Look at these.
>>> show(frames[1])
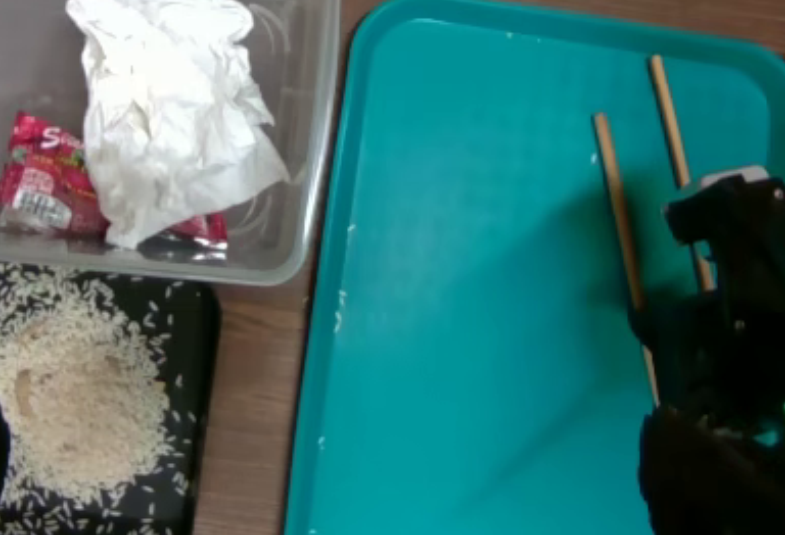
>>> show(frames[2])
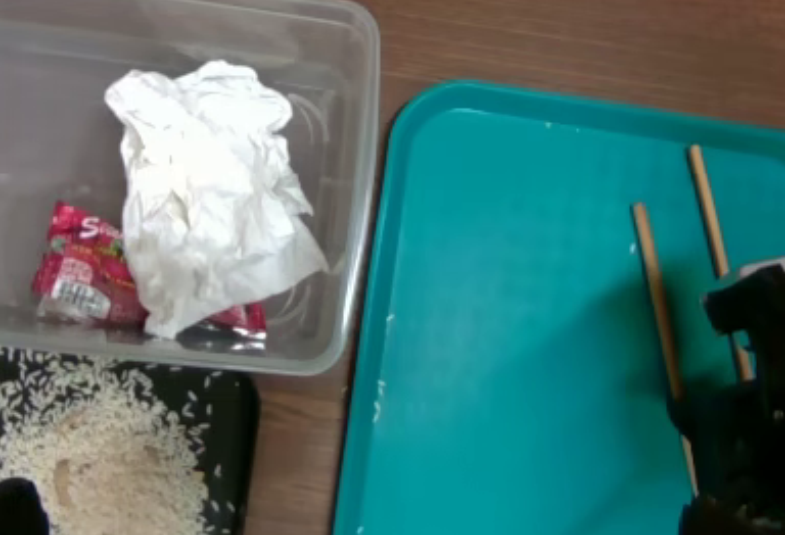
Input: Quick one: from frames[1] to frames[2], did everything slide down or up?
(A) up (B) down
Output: B
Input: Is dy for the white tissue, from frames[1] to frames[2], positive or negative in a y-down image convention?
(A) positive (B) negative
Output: A
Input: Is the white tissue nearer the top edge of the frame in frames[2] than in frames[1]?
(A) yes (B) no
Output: B
